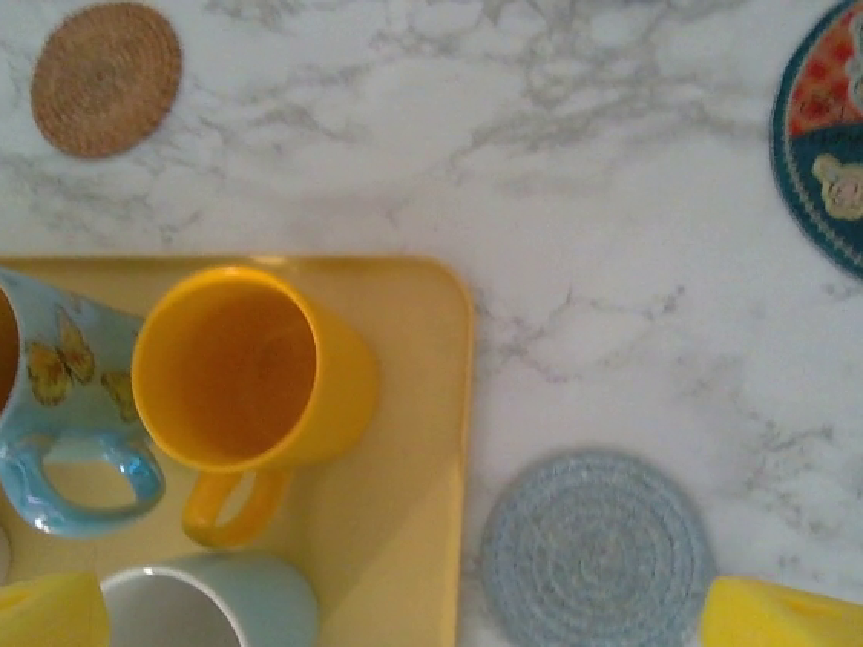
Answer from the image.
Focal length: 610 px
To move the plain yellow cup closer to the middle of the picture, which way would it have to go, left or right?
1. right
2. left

1.

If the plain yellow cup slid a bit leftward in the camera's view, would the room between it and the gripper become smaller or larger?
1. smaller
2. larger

2.

